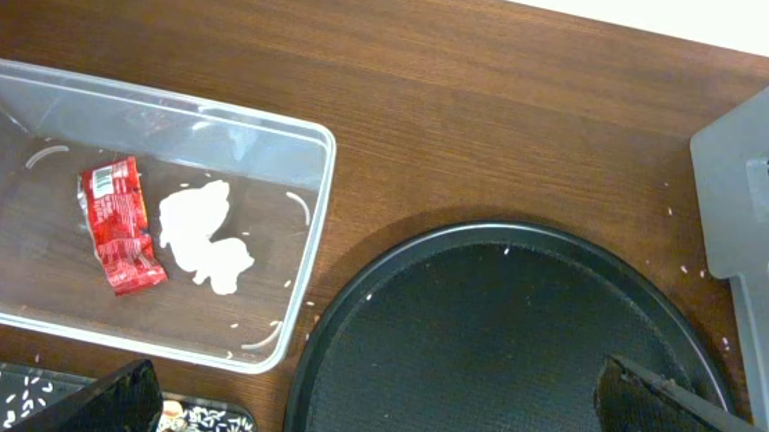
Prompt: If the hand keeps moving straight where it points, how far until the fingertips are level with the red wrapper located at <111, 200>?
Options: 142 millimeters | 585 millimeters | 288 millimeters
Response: 288 millimeters

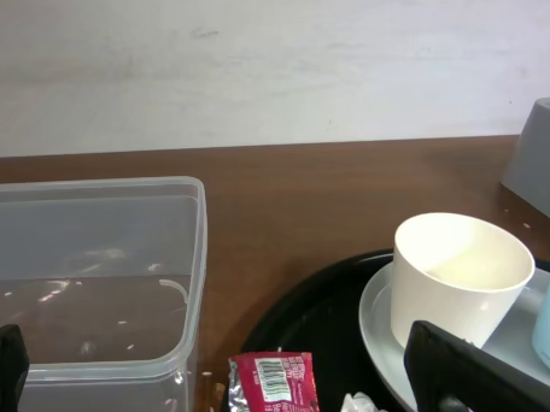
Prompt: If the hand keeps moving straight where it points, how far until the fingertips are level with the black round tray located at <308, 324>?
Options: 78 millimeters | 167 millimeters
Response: 167 millimeters

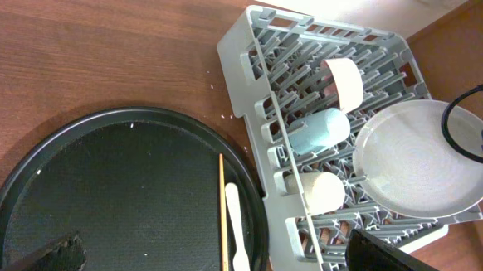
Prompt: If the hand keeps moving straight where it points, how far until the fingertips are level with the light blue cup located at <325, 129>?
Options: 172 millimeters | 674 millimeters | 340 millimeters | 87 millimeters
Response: 340 millimeters

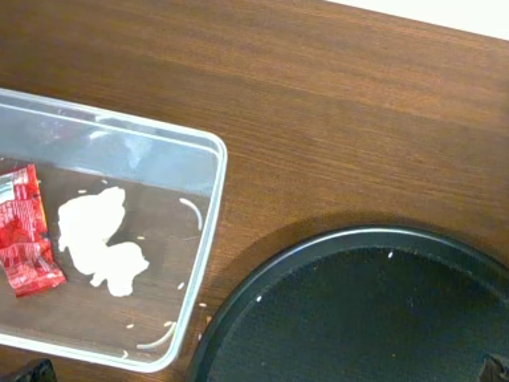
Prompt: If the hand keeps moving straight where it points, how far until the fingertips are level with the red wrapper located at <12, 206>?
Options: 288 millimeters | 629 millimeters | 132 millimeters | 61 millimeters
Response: 288 millimeters

